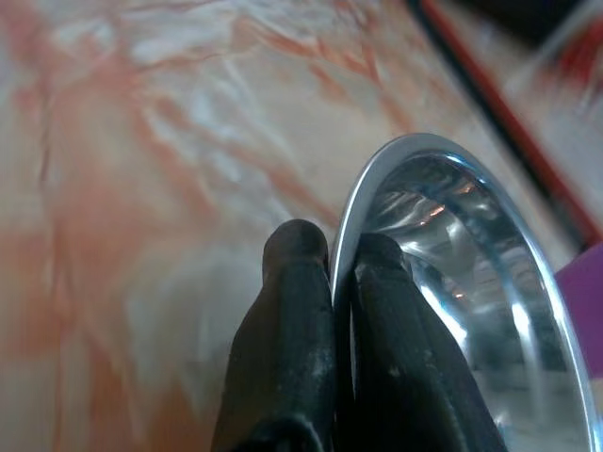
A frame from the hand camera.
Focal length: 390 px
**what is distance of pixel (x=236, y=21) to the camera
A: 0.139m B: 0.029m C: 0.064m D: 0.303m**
D

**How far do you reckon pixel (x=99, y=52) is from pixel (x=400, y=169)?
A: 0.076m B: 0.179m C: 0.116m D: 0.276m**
B

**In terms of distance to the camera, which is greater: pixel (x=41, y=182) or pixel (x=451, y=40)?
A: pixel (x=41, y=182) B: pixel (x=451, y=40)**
B

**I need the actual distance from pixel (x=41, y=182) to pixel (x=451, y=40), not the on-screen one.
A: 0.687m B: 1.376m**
A

